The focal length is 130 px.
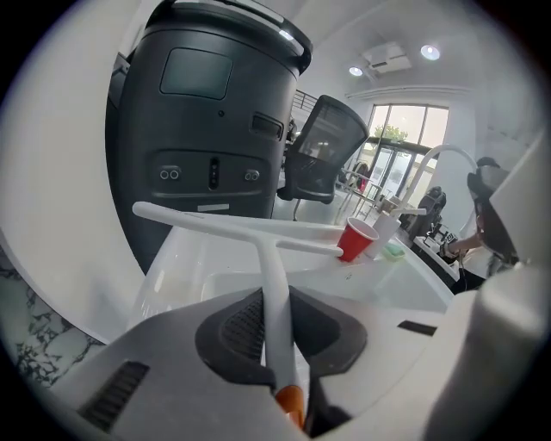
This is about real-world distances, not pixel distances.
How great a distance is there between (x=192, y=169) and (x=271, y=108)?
282mm

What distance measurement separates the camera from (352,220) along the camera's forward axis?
25.2cm

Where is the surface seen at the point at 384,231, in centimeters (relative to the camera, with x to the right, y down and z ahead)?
(26.0, 2.5, 25.4)

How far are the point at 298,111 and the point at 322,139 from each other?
549.0 centimetres

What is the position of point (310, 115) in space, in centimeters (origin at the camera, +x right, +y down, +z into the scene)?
(17.2, -50.9, 51.7)

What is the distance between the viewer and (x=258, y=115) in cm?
30.2

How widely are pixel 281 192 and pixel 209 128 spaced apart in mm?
565

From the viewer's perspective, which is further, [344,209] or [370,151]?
[370,151]

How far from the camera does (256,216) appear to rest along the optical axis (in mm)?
493

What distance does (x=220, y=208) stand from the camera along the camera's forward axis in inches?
15.02

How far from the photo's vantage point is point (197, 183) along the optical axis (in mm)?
308

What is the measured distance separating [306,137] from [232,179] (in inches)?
19.42

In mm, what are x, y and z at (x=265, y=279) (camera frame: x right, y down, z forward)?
(-7, 45, 95)

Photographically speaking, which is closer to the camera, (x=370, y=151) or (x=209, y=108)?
(x=209, y=108)

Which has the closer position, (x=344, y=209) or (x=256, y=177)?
(x=256, y=177)

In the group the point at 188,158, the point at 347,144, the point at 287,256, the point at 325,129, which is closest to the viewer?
the point at 287,256

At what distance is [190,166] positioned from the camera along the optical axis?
277 millimetres

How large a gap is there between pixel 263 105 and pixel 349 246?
418mm

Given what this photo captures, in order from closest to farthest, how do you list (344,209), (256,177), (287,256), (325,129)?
(287,256) → (256,177) → (325,129) → (344,209)

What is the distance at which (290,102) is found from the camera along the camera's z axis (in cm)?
35.3

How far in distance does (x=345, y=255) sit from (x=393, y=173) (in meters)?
5.36

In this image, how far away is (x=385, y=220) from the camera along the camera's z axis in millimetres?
250

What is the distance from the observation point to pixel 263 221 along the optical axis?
0.795 feet
